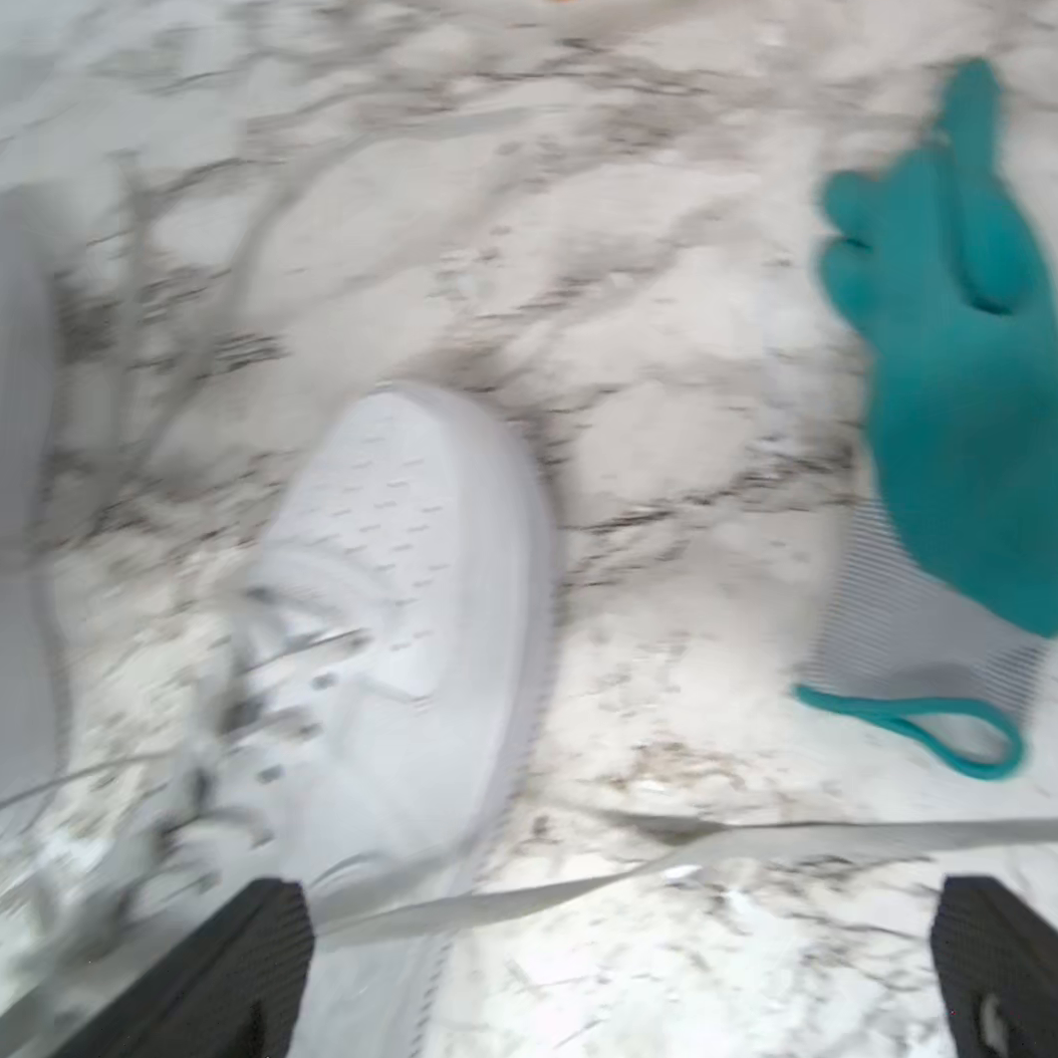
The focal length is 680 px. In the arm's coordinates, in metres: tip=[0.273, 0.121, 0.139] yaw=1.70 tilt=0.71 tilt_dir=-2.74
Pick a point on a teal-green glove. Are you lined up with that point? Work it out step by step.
Teal-green glove: pixel (972, 387)
Where the gripper would land, going straight down: (697, 792)
Gap right in the picture: about 0.085 m
Gap up in the picture: about 0.112 m
Picture right, in the arm's axes = (cos(yaw), sin(yaw)) = (cos(1.70), sin(1.70)) = (-0.129, 0.992)
Picture up, in the arm's axes = (-sin(yaw), cos(yaw)) = (-0.992, -0.129)
Move = gap right * picture right + gap up * picture up = 0.085 * (-0.129, 0.992) + 0.112 * (-0.992, -0.129) = (-0.122, 0.070) m
Target = tip + move = (0.273, 0.121) + (-0.122, 0.070) = (0.151, 0.191) m
Length of the move = sqrt((-0.122)^2 + 0.070^2) = 0.141 m
Lined up (within 0.02 m)? 0.141 >= 0.02, so no
